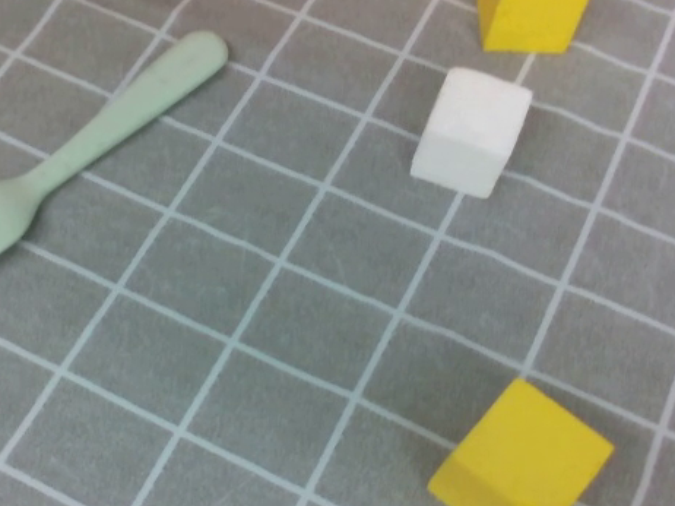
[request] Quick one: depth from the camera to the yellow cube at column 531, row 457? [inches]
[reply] ~10.3 in
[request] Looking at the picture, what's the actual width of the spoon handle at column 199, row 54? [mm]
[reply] ~14 mm
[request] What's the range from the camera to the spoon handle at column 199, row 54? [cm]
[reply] ~36.1 cm
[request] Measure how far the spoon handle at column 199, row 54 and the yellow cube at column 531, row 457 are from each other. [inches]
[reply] ~8.2 in
